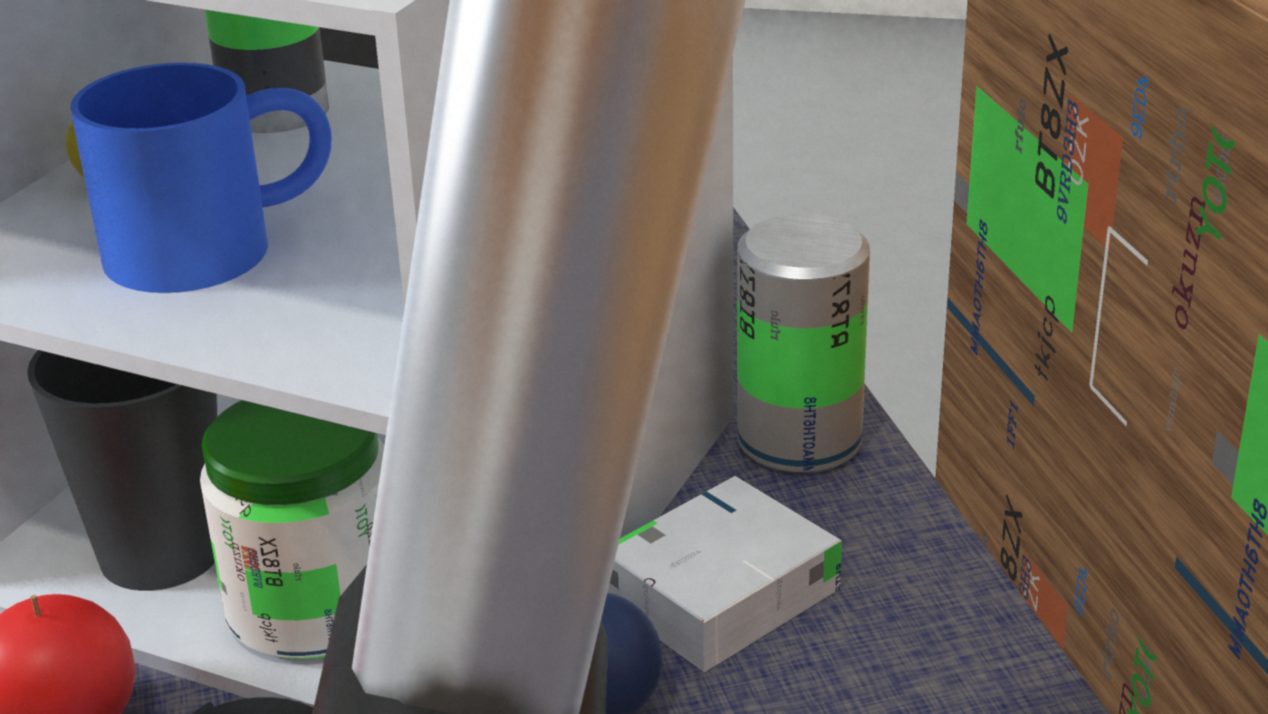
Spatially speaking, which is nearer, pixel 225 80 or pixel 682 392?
pixel 225 80

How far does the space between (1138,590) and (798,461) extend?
325mm

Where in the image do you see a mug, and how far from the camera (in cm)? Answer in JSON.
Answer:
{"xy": [185, 173], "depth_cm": 77.2}

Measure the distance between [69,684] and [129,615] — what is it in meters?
0.099

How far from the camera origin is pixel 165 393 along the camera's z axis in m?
0.827

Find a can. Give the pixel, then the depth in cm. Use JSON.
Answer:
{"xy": [802, 342], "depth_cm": 92.4}

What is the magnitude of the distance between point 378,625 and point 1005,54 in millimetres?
836

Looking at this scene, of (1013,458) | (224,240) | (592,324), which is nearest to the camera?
(592,324)

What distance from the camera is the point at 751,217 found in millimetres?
2708

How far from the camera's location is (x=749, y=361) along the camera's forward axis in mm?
948

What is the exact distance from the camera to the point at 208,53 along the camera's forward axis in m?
1.001

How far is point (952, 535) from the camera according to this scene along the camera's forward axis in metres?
0.922

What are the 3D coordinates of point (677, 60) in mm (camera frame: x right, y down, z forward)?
(10, -64, 405)

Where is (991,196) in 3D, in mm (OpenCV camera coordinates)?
(246, -111, 1284)

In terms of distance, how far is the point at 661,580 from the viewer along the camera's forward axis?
850mm

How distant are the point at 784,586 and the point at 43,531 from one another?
0.372m

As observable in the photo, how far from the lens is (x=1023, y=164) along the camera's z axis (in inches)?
48.29

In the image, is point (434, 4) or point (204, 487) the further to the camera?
point (204, 487)

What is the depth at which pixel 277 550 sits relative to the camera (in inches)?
31.63
